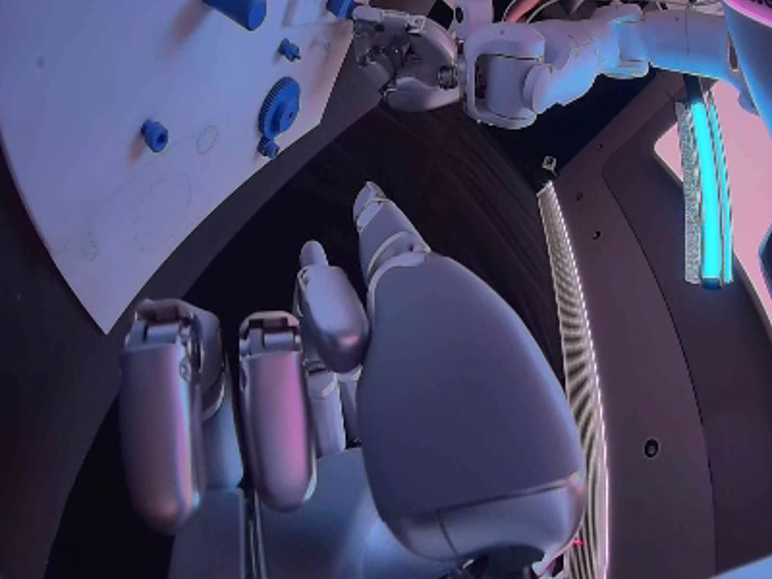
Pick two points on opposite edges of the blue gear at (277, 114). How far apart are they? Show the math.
Actual size ~ 7.8 cm
Edge pixels: (258, 152), (295, 79)
Size in pixels = sqrt((295 - 258)**2 + (152 - 79)**2) = 82 px
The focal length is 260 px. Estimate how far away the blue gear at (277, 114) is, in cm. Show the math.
Depth = focal length * actual size / size in pixels = 260 * 7.8 / 82 = 24.7 cm
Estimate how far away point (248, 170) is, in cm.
27.0
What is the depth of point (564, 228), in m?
1.91
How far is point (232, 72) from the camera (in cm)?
15.2
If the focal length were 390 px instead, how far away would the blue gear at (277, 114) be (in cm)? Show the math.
Depth = focal length * actual size / size in pixels = 390 * 7.8 / 82 = 37.1 cm
